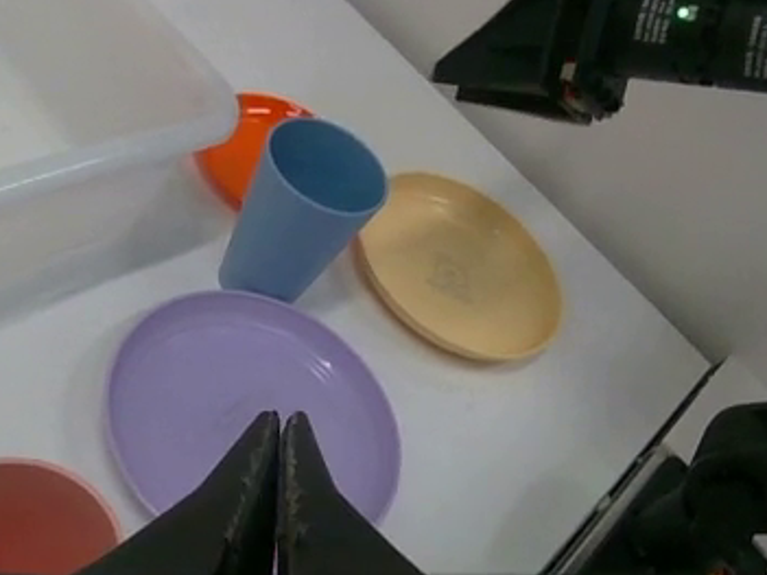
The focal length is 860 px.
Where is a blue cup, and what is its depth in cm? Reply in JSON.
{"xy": [300, 204], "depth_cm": 53.2}
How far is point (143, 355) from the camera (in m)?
0.554
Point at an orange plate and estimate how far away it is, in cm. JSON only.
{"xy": [228, 165], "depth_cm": 69.0}
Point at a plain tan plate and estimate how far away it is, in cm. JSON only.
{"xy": [451, 263], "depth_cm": 74.6}
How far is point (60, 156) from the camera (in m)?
0.458
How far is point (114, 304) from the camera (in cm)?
57.5
